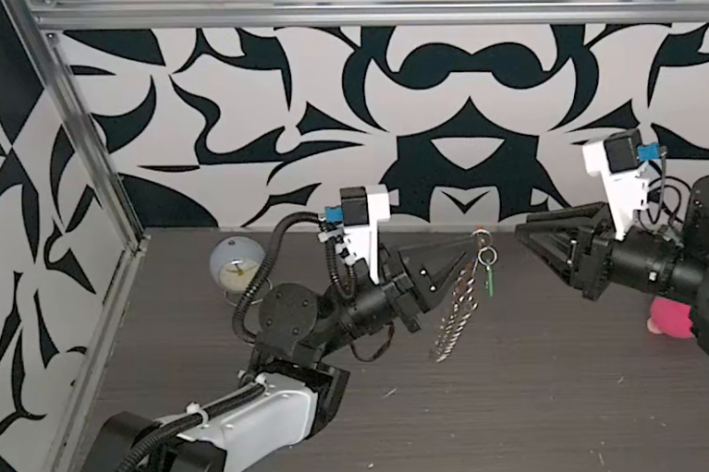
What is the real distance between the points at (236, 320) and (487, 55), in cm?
63.6
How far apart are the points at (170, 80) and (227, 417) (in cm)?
69.1
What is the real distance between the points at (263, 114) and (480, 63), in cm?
34.9
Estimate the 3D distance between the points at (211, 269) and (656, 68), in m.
0.749
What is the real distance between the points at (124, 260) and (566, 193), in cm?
80.6
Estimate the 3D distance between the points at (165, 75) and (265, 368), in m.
0.590
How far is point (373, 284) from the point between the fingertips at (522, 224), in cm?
16.2
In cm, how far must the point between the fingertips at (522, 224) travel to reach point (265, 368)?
29.4
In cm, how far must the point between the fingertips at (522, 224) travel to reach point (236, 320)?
29.6
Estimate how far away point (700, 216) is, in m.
0.572
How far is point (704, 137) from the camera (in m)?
1.149
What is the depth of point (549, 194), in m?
1.236
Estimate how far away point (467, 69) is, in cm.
104.6
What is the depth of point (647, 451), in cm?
98.0
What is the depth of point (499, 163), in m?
1.182
